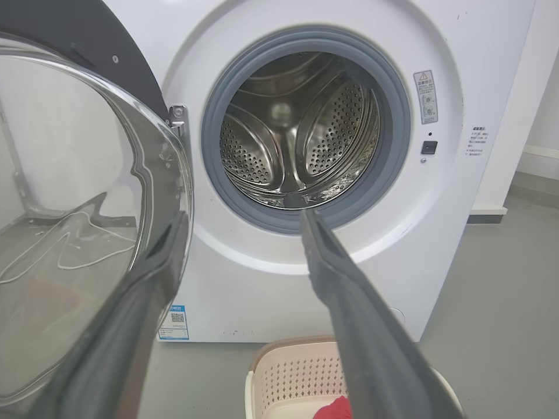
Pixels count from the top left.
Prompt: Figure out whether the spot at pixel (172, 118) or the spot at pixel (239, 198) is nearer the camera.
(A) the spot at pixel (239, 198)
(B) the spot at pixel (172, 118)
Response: (B)

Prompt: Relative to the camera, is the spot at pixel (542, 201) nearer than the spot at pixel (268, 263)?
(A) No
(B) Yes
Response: (A)

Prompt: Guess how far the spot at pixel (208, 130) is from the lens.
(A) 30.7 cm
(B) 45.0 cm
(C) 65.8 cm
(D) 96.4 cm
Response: (B)

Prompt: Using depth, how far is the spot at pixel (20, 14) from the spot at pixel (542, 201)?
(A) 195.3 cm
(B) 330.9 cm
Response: (A)

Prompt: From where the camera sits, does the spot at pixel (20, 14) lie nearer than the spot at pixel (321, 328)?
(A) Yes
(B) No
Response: (A)

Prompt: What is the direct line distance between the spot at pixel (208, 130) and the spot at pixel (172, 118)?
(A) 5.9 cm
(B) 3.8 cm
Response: (A)

